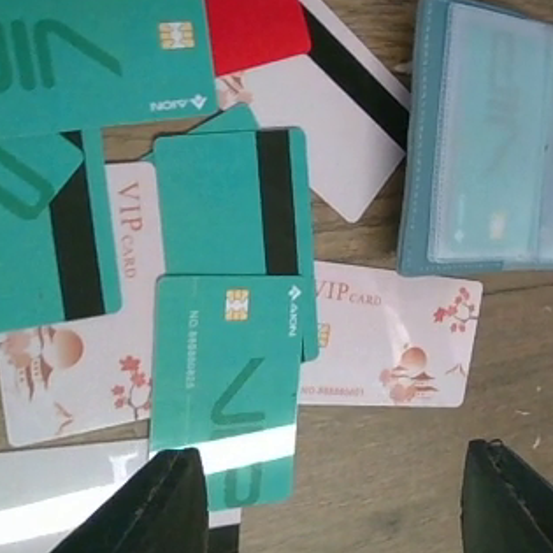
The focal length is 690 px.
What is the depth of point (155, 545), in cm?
7.3
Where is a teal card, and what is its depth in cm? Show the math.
Location: (225, 343)
Opposite edges: (220, 508), (231, 278)
Apparent span = sqrt((231 - 220)**2 + (508 - 278)**2) = 230 px
Actual span ~ 8.4 cm
Distance = focal length * actual span / apparent span = 690 * 8.4 / 230 = 25.2 cm
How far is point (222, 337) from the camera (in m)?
0.240
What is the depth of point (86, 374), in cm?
22.2
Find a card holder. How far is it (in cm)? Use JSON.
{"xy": [545, 151], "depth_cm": 28.1}
